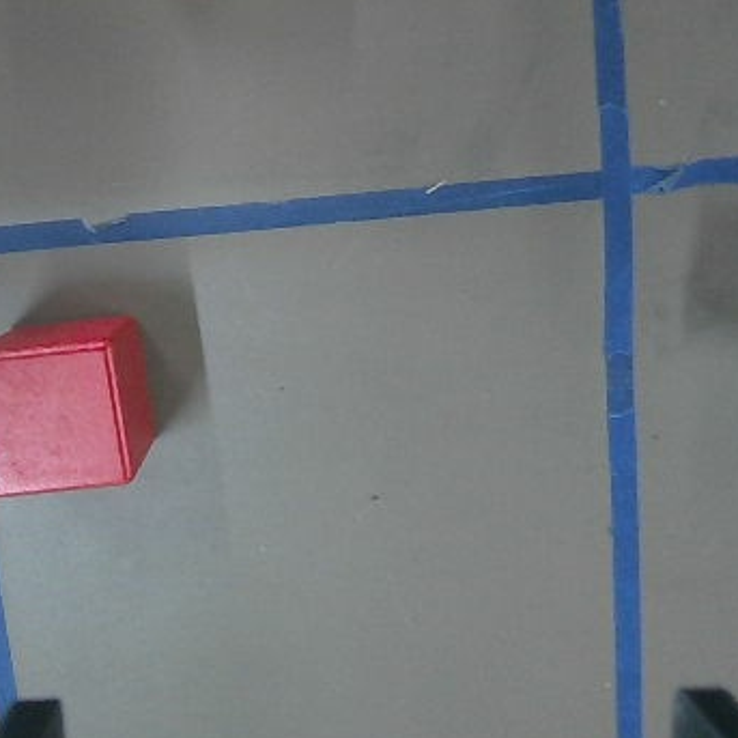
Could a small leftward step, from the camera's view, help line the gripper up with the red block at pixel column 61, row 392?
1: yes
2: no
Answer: 1
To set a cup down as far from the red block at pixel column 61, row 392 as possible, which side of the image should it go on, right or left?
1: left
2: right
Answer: 2
